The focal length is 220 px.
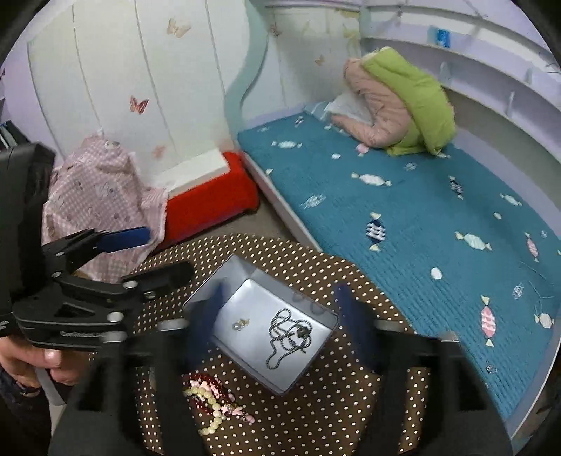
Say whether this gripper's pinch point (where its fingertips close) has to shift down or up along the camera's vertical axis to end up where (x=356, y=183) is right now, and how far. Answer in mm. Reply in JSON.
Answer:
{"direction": "up", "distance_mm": 223}

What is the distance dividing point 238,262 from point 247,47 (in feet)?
4.400

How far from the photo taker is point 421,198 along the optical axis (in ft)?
2.434

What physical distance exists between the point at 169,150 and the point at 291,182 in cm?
87.1

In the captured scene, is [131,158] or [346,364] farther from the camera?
[131,158]

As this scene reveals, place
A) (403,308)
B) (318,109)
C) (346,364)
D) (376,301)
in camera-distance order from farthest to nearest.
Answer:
(318,109) → (403,308) → (376,301) → (346,364)

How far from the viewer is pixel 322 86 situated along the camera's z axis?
1.325 m

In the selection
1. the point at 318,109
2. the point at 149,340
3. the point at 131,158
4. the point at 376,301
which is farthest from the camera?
the point at 318,109

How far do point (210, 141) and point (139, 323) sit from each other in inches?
50.51

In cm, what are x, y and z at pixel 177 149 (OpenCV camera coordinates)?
(-66.4, -50.8, 123.0)

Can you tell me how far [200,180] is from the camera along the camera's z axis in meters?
1.126

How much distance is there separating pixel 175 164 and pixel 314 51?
1.242m

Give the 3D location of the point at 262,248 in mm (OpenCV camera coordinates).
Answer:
(-27, 32, 339)

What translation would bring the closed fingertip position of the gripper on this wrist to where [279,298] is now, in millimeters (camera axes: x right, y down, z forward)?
(-1, 56, 145)

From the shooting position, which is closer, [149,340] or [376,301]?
[149,340]

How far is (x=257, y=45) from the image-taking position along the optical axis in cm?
96.0

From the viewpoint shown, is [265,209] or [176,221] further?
[265,209]

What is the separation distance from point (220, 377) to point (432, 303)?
0.565m

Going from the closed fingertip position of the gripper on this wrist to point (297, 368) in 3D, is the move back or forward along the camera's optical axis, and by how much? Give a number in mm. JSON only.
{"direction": "forward", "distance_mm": 82}

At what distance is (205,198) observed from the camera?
46.00 inches

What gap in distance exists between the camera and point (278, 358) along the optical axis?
0.222 meters

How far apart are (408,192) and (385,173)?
0.496 ft

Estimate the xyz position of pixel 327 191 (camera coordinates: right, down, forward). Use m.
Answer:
(0.189, -0.146, 0.837)

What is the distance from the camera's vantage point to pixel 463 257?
0.532 meters

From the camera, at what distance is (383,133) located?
902 millimetres

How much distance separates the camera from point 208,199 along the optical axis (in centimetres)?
117.9

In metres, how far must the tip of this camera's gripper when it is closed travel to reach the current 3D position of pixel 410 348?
0.083
